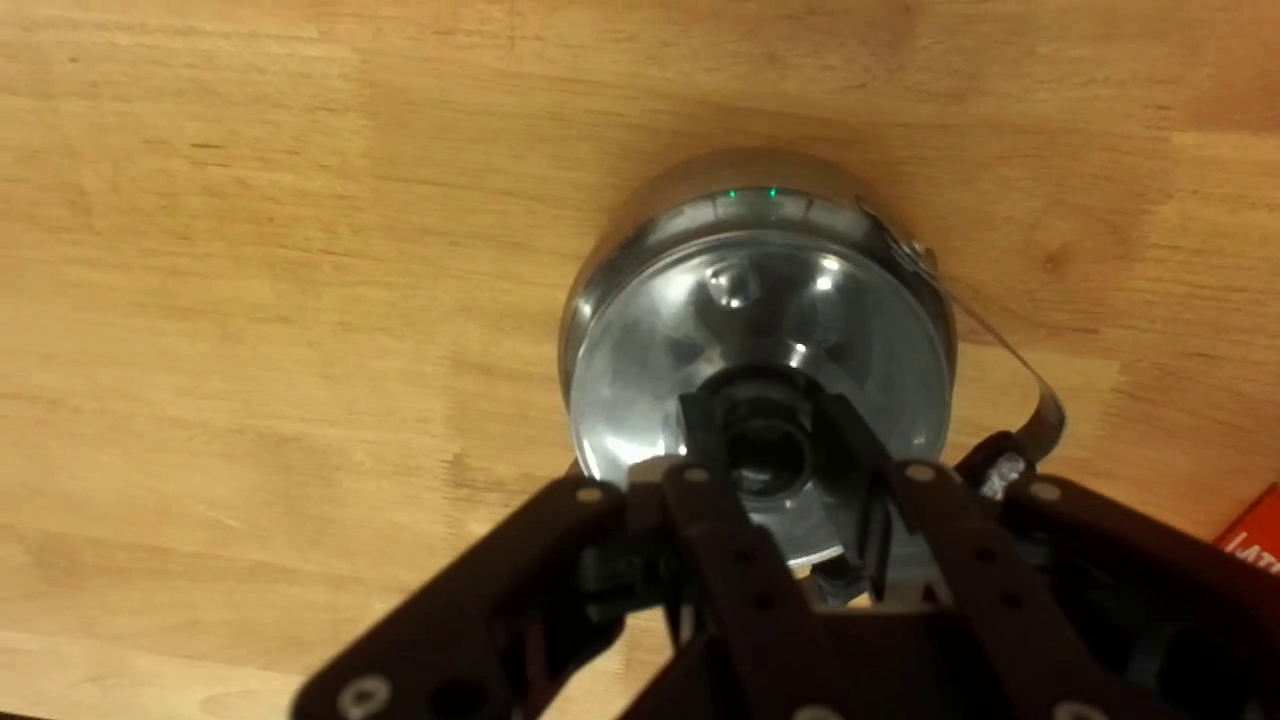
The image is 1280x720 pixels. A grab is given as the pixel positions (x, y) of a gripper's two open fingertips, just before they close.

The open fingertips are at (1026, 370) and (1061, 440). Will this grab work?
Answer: No

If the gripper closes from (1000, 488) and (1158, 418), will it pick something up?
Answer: No

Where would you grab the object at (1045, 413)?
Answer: [[998, 426], [1091, 384]]

